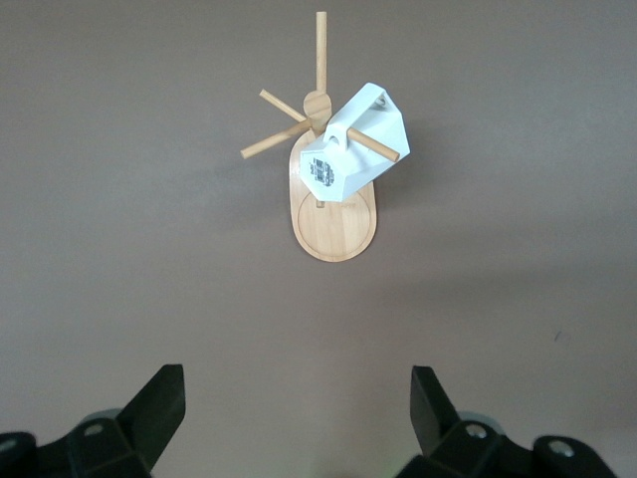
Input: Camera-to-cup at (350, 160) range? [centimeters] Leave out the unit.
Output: 37.3
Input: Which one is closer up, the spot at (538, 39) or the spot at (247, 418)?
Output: spot at (538, 39)
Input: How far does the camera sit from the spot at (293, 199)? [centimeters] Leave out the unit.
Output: 63.1
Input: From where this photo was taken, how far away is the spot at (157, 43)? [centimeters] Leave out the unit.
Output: 61.7
